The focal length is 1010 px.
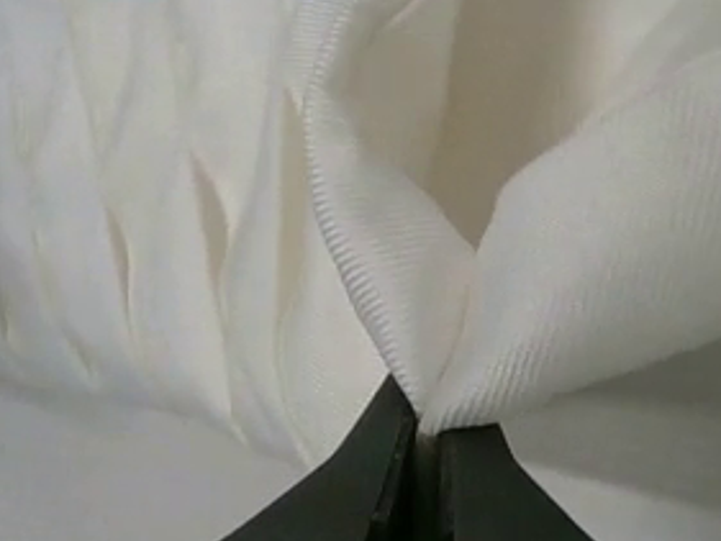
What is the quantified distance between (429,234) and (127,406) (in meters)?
0.203

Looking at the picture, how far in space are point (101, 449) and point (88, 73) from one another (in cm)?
12.8

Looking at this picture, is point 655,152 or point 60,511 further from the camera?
point 60,511

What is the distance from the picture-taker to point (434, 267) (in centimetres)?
15.2

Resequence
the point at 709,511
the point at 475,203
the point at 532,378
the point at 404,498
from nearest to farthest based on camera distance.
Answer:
the point at 404,498 → the point at 532,378 → the point at 709,511 → the point at 475,203

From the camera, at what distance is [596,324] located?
141 mm

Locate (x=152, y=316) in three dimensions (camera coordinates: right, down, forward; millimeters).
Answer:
(-59, 14, 300)

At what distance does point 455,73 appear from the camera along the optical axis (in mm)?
208

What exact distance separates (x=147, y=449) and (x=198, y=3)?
14.6 centimetres

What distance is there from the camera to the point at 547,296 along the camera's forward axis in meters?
0.142

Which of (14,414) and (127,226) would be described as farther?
(14,414)

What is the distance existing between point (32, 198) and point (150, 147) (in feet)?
0.228

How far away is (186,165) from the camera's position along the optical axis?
0.275 metres

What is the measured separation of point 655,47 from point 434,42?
4.4 cm

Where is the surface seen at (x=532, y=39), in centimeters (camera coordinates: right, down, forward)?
(3.4, -4.5, 19.6)

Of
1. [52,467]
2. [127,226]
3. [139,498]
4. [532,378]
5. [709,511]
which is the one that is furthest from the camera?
[52,467]

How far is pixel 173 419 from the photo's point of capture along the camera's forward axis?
0.316m

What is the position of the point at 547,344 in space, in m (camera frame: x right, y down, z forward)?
(0.026, 0.010, 0.138)

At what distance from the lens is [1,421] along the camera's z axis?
0.401 m

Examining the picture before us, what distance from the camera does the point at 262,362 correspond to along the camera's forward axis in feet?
0.865

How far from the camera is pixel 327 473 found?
104 mm

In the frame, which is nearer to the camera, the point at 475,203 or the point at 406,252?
the point at 406,252

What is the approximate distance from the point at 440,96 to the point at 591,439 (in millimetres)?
78
